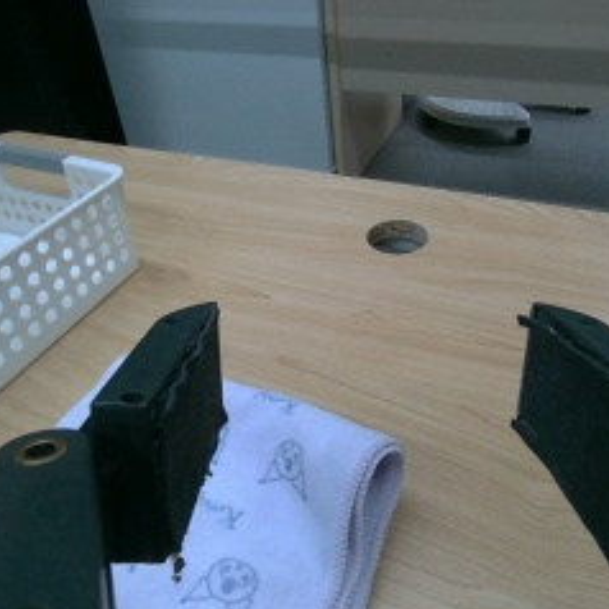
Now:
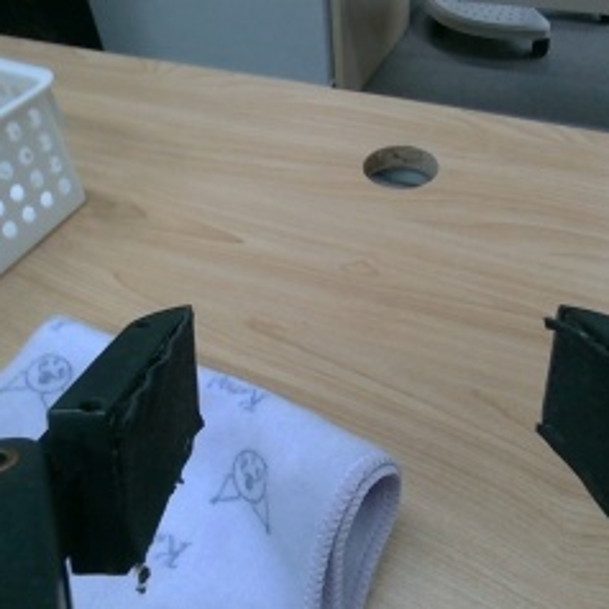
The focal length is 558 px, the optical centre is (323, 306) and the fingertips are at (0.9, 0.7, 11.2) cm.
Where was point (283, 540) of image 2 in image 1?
[317, 503]
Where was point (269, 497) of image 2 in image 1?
[305, 472]
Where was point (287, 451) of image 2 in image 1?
[318, 438]
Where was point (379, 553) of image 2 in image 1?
[390, 517]
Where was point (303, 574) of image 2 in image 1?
[333, 523]
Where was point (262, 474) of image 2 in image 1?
[299, 457]
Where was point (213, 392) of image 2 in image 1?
[258, 402]
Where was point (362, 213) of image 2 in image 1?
[367, 273]
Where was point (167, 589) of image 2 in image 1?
[229, 544]
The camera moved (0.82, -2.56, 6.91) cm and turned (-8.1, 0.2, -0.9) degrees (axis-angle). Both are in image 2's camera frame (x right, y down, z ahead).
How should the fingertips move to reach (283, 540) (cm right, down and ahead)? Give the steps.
Match in image 1: (317, 503)
Lens distortion: small
Without the rotation = (317, 503) rotated by (8.1, -0.2, 0.9) degrees = (313, 418)
Parallax in y = 418 - 540 = -122 px
Pixels from centre = 418 - 306 = 112 px
Depth = (focal length * move down - pixels from centre * move ahead) / parallax = (558 * (-2.56) - 112 * 6.91) / (-122) = (-1428.48 - 773.92) / (-122) = -2202.4 / (-122) = 18.1 cm
Right of the camera = (x - centre x) * depth / focal length = (283 - 323) * 18.1 / 558 = -1.3 cm
Down from the camera = (y - centre y) * depth / focal length = (540 - 306) * 18.1 / 558 = 7.6 cm
From the fingertips = (right, down, depth) - fingertips = (-1.3, 7.6, 18.1) - (0.9, 0.7, 11.2) = (-2.2, 6.9, 6.9) cm
Between the fingers? no
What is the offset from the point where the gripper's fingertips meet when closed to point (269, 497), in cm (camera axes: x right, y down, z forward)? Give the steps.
Match in image 1: (305, 472)
Lens distortion: small
Without the rotation = (305, 472) rotated by (8.1, -0.2, 0.9) degrees = (302, 389)
Parallax in y = 389 - 497 = -108 px
Pixels from centre = 389 - 306 = 83 px
Depth = (focal length * move down - pixels from centre * move ahead) / parallax = (558 * (-2.56) - 83 * 6.91) / (-108) = (-1428.48 - 573.53) / (-108) = -2002.01 / (-108) = 18.5 cm
Right of the camera = (x - centre x) * depth / focal length = (269 - 323) * 18.5 / 558 = -1.8 cm
Down from the camera = (y - centre y) * depth / focal length = (497 - 306) * 18.5 / 558 = 6.3 cm
From the fingertips = (right, down, depth) - fingertips = (-1.8, 6.3, 18.5) - (0.9, 0.7, 11.2) = (-2.7, 5.6, 7.3) cm
Between the fingers? no
